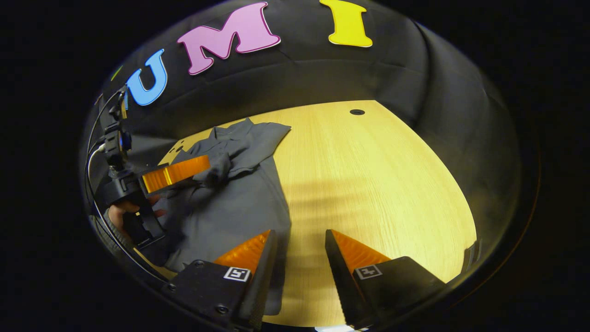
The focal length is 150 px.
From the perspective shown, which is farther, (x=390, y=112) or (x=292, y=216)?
(x=390, y=112)

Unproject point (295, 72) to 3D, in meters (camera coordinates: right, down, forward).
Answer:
(0.000, -0.401, 0.430)

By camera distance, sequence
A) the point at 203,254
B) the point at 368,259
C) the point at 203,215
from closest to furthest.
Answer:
the point at 368,259, the point at 203,254, the point at 203,215

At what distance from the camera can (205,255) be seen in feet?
0.620

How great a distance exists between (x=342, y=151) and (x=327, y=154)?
3.7 cm

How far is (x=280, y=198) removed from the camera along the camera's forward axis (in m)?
0.257

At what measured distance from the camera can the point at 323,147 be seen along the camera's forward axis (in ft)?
1.171

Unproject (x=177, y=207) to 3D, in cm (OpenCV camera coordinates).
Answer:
(-31.2, 11.4, 28.6)

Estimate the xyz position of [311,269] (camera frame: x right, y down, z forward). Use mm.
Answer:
(23, 159, 163)

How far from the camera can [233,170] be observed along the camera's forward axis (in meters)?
0.330

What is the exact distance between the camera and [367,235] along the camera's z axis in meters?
0.182

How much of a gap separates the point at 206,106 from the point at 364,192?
687 millimetres

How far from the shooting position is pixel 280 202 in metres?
0.251

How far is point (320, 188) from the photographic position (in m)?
0.269

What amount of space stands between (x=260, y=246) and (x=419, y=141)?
1.474ft

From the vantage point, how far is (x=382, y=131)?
0.361m

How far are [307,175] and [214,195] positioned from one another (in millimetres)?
220

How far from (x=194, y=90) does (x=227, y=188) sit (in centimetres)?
50.1

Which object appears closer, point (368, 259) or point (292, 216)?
point (368, 259)

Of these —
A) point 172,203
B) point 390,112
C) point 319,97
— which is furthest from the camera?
point 319,97

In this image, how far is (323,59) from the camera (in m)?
0.376

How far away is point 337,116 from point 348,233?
0.423 metres

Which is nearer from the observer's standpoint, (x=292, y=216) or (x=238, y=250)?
(x=238, y=250)
